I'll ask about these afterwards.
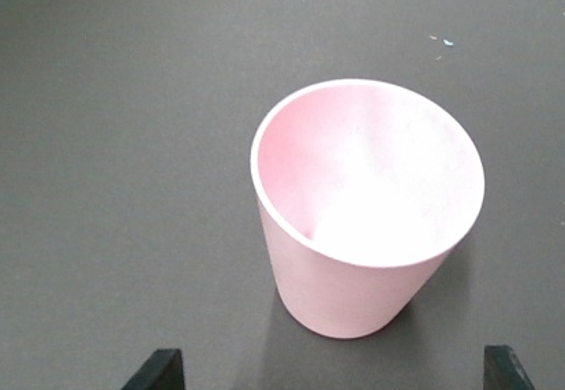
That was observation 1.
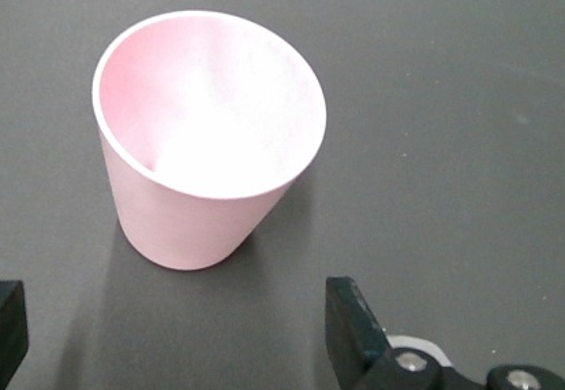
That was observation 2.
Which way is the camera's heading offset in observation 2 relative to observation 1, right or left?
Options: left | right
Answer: right
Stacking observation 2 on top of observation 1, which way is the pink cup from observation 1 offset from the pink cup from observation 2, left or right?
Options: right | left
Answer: right
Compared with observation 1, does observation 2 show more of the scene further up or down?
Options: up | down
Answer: down
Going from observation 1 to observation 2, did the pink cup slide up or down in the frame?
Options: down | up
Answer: up
